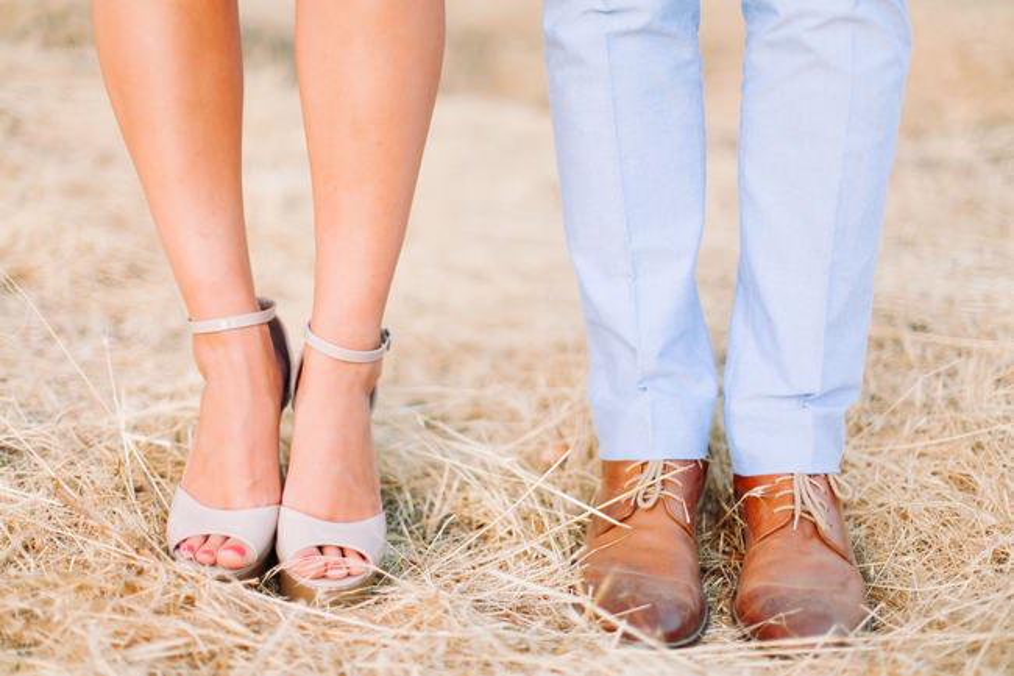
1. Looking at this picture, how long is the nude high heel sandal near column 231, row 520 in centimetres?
I'd put the nude high heel sandal near column 231, row 520 at 21.7 centimeters.
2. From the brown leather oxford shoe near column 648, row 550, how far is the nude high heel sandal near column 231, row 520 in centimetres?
It comes to 32.2 centimeters.
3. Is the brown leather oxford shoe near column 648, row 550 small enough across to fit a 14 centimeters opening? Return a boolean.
True
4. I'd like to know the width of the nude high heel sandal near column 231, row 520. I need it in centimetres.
About 7.4 centimeters, judging by the image.
